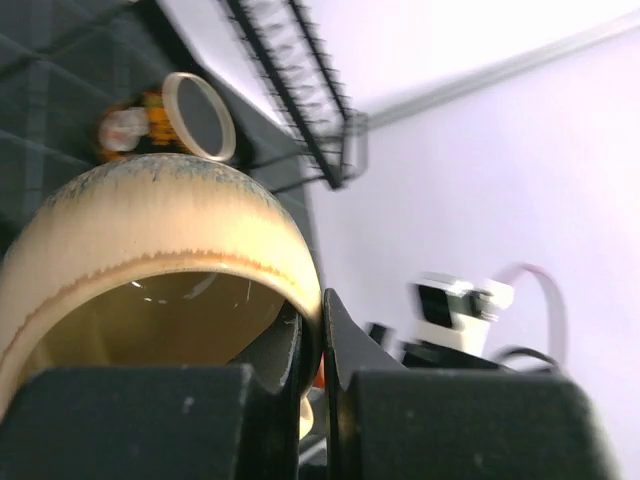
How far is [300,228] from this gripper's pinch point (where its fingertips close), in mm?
785

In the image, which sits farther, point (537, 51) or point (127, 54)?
point (537, 51)

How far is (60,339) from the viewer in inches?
5.00

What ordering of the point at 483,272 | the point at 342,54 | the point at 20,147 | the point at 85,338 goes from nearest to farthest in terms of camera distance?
the point at 85,338, the point at 20,147, the point at 342,54, the point at 483,272

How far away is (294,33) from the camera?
1.963 ft

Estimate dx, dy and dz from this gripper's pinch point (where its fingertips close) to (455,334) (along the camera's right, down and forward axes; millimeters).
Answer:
(115, 59, 177)

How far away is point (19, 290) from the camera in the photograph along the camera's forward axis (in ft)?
0.307

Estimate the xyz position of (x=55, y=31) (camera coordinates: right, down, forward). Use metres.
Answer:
(-0.310, -0.246, 0.453)

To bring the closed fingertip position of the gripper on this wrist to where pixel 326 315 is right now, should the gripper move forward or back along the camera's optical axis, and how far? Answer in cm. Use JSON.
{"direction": "back", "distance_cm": 4.0}

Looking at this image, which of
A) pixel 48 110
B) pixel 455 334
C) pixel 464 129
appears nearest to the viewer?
pixel 455 334

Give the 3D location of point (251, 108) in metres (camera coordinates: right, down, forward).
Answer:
(-0.152, -0.293, 0.858)

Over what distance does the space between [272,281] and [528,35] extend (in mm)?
981

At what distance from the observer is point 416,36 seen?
2.582ft

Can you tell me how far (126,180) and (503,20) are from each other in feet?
2.983

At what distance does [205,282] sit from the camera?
16.3cm

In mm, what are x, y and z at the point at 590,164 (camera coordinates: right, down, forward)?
(564, -162, 812)

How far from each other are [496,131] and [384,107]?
0.913 feet

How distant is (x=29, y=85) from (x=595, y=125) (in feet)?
3.212

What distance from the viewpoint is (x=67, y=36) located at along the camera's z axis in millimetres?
465

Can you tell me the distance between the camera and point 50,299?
8.7cm

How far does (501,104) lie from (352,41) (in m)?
0.391

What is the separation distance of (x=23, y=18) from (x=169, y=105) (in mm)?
200

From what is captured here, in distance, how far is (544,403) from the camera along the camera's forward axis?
1.28 inches

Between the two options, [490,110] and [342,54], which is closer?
[342,54]

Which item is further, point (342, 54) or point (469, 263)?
point (469, 263)

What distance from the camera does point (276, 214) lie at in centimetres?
12.0

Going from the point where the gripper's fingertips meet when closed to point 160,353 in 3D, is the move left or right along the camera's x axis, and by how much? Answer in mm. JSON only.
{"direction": "left", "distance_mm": 61}
